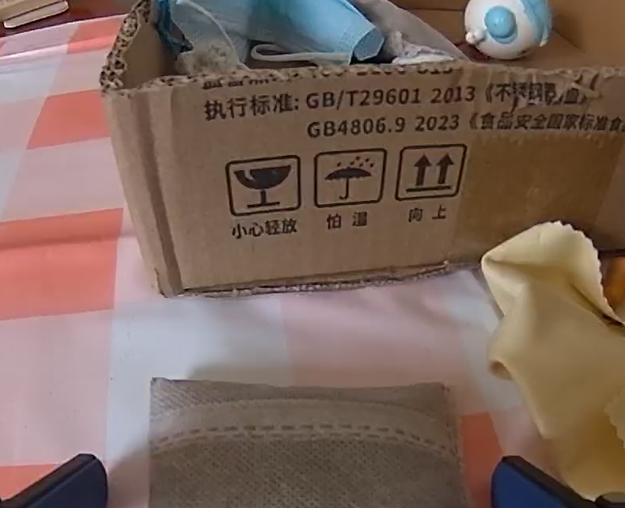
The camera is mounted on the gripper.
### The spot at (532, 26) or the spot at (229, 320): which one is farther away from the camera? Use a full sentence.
Of the spot at (532, 26) and the spot at (229, 320), the one sitting further away is the spot at (532, 26).

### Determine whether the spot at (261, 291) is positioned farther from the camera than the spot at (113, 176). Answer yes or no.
No.

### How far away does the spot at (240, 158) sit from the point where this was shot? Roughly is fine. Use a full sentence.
From where the picture was taken, the spot at (240, 158) is about 6 in away.

